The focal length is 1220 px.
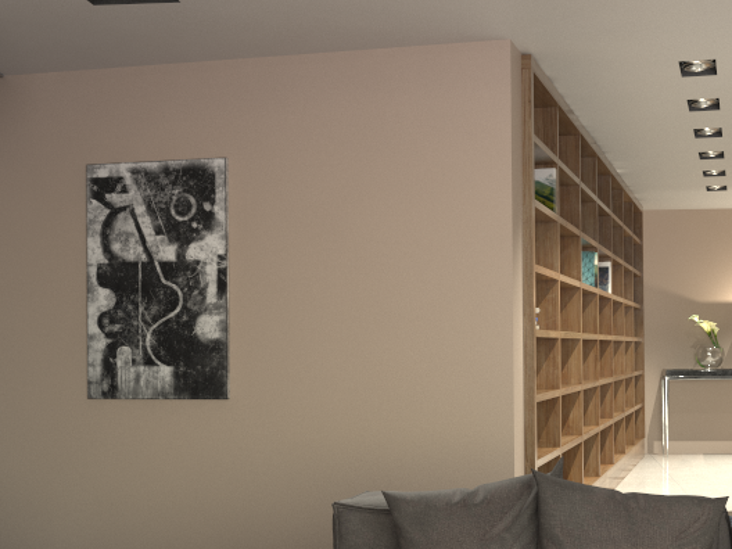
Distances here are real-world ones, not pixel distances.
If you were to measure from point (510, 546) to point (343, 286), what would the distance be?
2.96 metres

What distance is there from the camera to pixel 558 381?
6656 mm

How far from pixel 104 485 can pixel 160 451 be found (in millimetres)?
350

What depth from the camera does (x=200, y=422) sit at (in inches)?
235

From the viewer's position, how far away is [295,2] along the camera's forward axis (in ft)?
16.5

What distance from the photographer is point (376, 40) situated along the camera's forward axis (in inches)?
222

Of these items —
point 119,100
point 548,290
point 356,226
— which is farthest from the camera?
point 548,290

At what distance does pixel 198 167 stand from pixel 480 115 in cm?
140

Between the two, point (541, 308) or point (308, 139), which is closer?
point (308, 139)

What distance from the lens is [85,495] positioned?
20.1 feet

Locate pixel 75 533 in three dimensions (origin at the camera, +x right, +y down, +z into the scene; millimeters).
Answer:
(-1449, 1294, 6134)

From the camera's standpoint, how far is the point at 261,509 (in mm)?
5836

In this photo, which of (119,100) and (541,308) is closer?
(119,100)

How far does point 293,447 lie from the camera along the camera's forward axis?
5803 millimetres

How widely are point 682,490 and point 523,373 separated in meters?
3.91

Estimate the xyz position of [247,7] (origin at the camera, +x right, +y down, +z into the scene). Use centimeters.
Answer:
(-48, -109, 511)

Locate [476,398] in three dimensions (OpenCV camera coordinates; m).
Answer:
(0.50, 0.57, 5.54)

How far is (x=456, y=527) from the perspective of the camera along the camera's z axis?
2.96 meters

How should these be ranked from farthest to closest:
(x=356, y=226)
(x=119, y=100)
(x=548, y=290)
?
(x=548, y=290) → (x=119, y=100) → (x=356, y=226)

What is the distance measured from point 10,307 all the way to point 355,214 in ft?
6.21

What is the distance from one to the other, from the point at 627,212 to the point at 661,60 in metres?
5.27

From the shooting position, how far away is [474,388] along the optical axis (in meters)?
5.55

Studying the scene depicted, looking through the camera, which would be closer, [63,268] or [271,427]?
[271,427]
